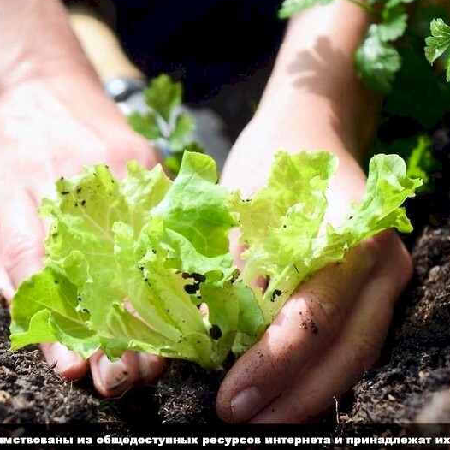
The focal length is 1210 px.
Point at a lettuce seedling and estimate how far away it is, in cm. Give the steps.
Location: (186, 256)
Edges: (13, 302), (420, 182)
Size in pixels = √((420 − 13)² + (302 − 182)²) = 424 px
Physical size ≈ 18.5 cm
Depth = focal length × physical size / size in pixels = 1210 × 18.5 / 424 = 52.8 cm
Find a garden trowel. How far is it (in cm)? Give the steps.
Location: (135, 80)
Edges: (69, 13), (226, 156)
Size in pixels = √((226 − 69)² + (156 − 13)²) = 212 px
Physical size ≈ 15.0 cm
Depth = focal length × physical size / size in pixels = 1210 × 15.0 / 212 = 85.6 cm
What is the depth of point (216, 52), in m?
0.908
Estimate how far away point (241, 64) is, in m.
0.884
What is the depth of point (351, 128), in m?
0.636
